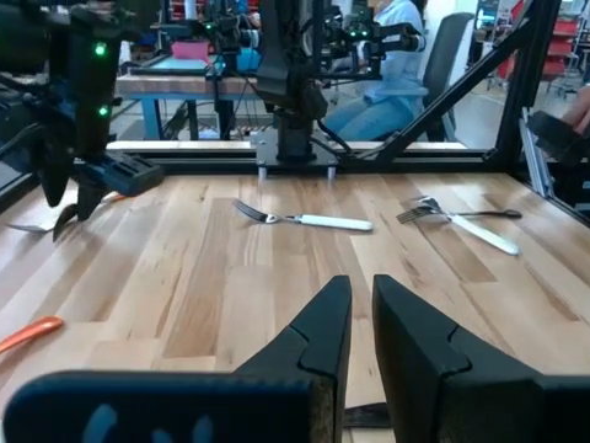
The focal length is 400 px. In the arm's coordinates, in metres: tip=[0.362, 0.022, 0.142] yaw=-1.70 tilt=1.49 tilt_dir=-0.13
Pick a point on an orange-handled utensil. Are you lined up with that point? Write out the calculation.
Orange-handled utensil: pixel (47, 325)
Going straight down, the gripper lands: below the picture
Error right in the picture ≈ -0.226 m
Error up in the picture ≈ 0.153 m
Picture right, in the arm's axes = (cos(yaw), sin(yaw)) = (cos(-1.70), sin(-1.70)) = (-0.129, -0.992)
Picture up, in the arm's axes = (-sin(yaw), cos(yaw)) = (0.992, -0.129)
Move = error right · picture right + error up · picture up = -0.226 · (-0.129, -0.992) + 0.153 · (0.992, -0.129) = (0.181, 0.204) m
Target = tip + move = (0.362, 0.022) + (0.181, 0.204) = (0.543, 0.226) m
Length of the move = √(0.181² + 0.204²) = 0.273 m
Lined up (within 0.02 m)? 0.273 ≥ 0.02, so no
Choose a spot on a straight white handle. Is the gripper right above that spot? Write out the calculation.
Straight white handle: pixel (347, 223)
Going straight down, the gripper lands: below the picture
Error right in the picture ≈ 0.014 m
Error up in the picture ≈ 0.348 m
Picture right, in the arm's axes = (cos(yaw), sin(yaw)) = (cos(-1.70), sin(-1.70)) = (-0.129, -0.992)
Picture up, in the arm's axes = (-sin(yaw), cos(yaw)) = (0.992, -0.129)
Move = error right · picture right + error up · picture up = 0.014 · (-0.129, -0.992) + 0.348 · (0.992, -0.129) = (0.343, -0.059) m
Target = tip + move = (0.362, 0.022) + (0.343, -0.059) = (0.705, -0.037) m
Length of the move = √(0.343² + (-0.059)²) = 0.348 m
Lined up (within 0.02 m)? 0.348 ≥ 0.02, so no
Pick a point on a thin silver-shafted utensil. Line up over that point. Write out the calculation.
Thin silver-shafted utensil: pixel (317, 220)
Going straight down, the gripper lands: below the picture
Error right in the picture ≈ -0.022 m
Error up in the picture ≈ 0.353 m
Picture right, in the arm's axes = (cos(yaw), sin(yaw)) = (cos(-1.70), sin(-1.70)) = (-0.129, -0.992)
Picture up, in the arm's axes = (-sin(yaw), cos(yaw)) = (0.992, -0.129)
Move = error right · picture right + error up · picture up = -0.022 · (-0.129, -0.992) + 0.353 · (0.992, -0.129) = (0.353, -0.024) m
Target = tip + move = (0.362, 0.022) + (0.353, -0.024) = (0.715, -0.002) m
Length of the move = √(0.353² + (-0.024)²) = 0.354 m
Lined up before the move (within 0.02 m)? 0.354 ≥ 0.02, so no
